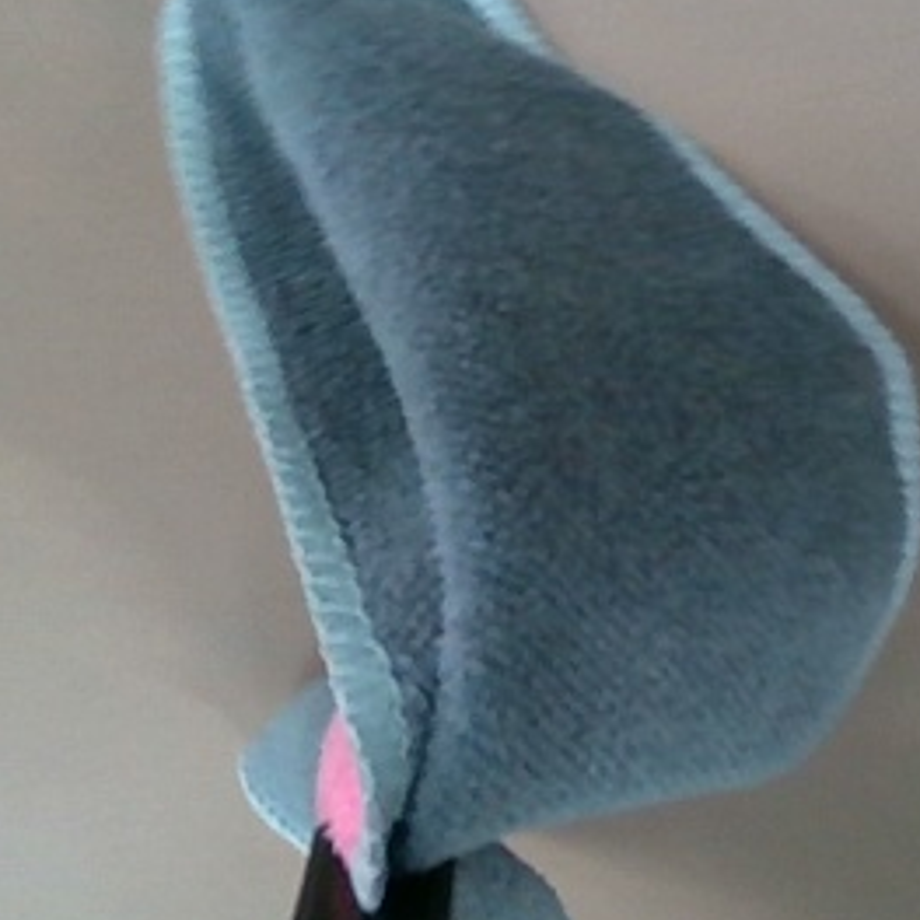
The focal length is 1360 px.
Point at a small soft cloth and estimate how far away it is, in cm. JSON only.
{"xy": [592, 446], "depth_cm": 18.3}
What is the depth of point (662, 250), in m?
0.216
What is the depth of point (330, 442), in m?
0.184
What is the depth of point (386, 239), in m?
0.193
